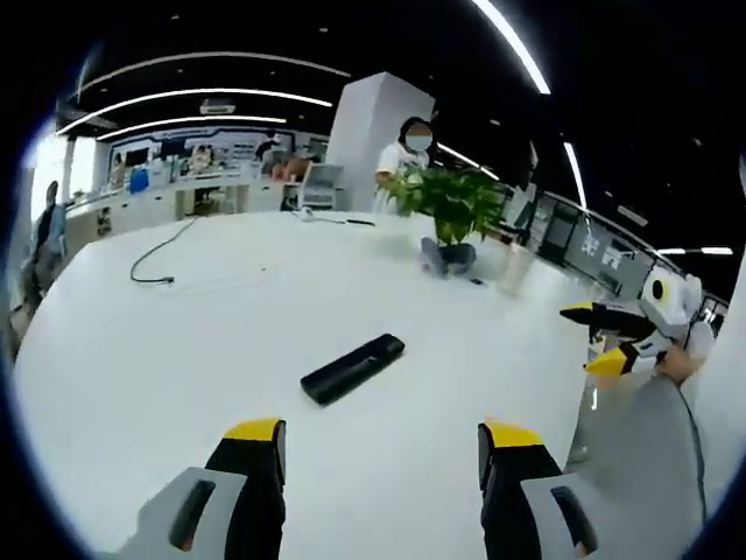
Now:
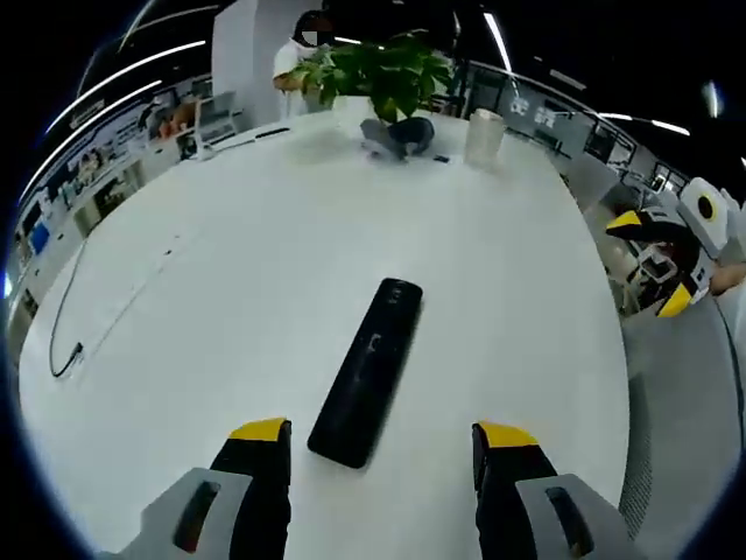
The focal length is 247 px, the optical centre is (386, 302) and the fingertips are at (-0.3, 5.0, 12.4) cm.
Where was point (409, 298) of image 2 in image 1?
[395, 346]
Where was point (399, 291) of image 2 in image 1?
[391, 341]
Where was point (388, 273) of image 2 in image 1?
[391, 334]
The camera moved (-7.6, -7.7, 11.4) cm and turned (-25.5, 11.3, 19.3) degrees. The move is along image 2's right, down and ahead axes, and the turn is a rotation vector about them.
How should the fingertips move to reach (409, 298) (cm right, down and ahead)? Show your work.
Match in image 1: (395, 346)
Lens distortion: small
With the camera's turn undone = (395, 346) rotated by (25.5, -11.3, -19.3) degrees = (341, 239)
Parallax in x = 341 - 409 = -68 px
Pixels from centre = 341 - 386 = -45 px
Depth = (focal length × move right - pixels from centre × move ahead) / parallax = (247 × (-7.6) - (-45) × 11.4) / (-68) = (-1877.2 - (-513)) / (-68) = -1364.2 / (-68) = 20.1 cm
Right of the camera = (x - centre x) × depth / focal length = (409 - 386) × 20.1 / 247 = 1.9 cm
Down from the camera = (y - centre y) × depth / focal length = (298 - 302) × 20.1 / 247 = -0.3 cm
From the fingertips = (right, down, depth) - fingertips = (1.9, -0.3, 20.1) - (-0.3, 5.0, 12.4) = (2.2, -5.3, 7.7) cm
Would closing now pinch that exact spot? no
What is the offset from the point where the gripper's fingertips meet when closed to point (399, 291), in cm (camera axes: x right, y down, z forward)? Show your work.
Match in image 1: (391, 341)
Lens distortion: small
With the camera's turn undone = (391, 341) rotated by (25.5, -11.3, -19.3) degrees = (335, 235)
Parallax in x = 335 - 399 = -64 px
Pixels from centre = 335 - 386 = -51 px
Depth = (focal length × move right - pixels from centre × move ahead) / parallax = (247 × (-7.6) - (-51) × 11.4) / (-64) = (-1877.2 - (-581.4)) / (-64) = -1295.8 / (-64) = 20.2 cm
Right of the camera = (x - centre x) × depth / focal length = (399 - 386) × 20.2 / 247 = 1.1 cm
Down from the camera = (y - centre y) × depth / focal length = (291 - 302) × 20.2 / 247 = -0.9 cm
From the fingertips = (right, down, depth) - fingertips = (1.1, -0.9, 20.2) - (-0.3, 5.0, 12.4) = (1.4, -5.9, 7.8) cm
Would closing now pinch that exact spot? no
